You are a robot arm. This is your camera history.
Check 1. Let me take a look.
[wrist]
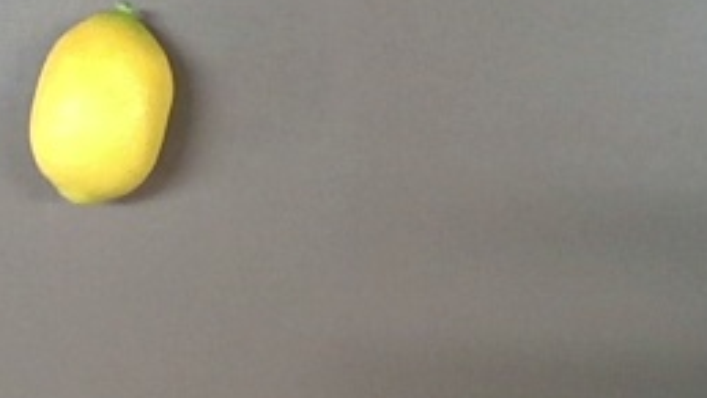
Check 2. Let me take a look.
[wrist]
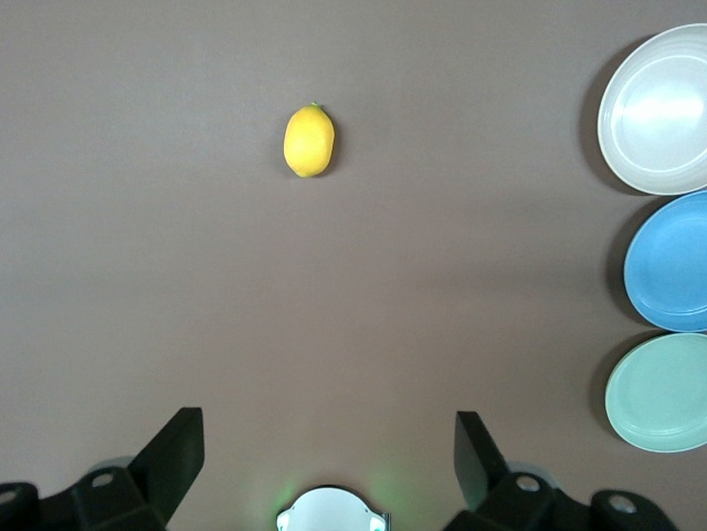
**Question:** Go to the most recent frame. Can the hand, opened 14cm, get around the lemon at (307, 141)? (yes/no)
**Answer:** Yes

